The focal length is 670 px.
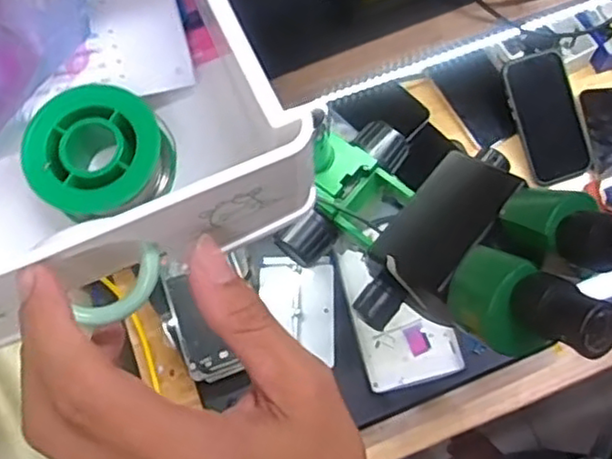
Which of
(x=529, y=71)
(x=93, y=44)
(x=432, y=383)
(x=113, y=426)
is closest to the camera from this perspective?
(x=113, y=426)

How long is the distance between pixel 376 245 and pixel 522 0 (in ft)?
0.72

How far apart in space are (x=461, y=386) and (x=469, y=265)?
0.878 ft

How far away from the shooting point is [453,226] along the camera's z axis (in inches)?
19.14

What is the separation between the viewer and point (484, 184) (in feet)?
1.60

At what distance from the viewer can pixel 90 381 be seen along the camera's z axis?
0.651 feet

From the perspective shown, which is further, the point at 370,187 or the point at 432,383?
the point at 432,383

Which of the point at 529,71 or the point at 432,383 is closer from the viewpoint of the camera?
the point at 432,383

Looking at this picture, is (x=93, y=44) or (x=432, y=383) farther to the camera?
(x=432, y=383)

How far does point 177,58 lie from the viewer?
0.959 feet

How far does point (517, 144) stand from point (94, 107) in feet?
1.99

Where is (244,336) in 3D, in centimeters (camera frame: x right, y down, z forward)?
(-2.1, 3.7, 23.5)

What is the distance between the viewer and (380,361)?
2.273 ft

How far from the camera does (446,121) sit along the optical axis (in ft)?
2.56

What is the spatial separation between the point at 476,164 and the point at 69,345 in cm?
36.5

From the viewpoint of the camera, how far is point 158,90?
0.29 m

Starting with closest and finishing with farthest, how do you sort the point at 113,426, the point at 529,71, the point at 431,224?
the point at 113,426
the point at 431,224
the point at 529,71

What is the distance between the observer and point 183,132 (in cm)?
30.4

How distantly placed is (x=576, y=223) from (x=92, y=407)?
1.097 feet

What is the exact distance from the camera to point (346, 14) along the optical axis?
1.658 feet

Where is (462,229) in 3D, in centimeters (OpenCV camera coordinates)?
(11.4, 0.0, 48.2)

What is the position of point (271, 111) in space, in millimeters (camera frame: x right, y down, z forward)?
(-11, -39, 222)

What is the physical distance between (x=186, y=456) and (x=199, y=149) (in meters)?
0.14
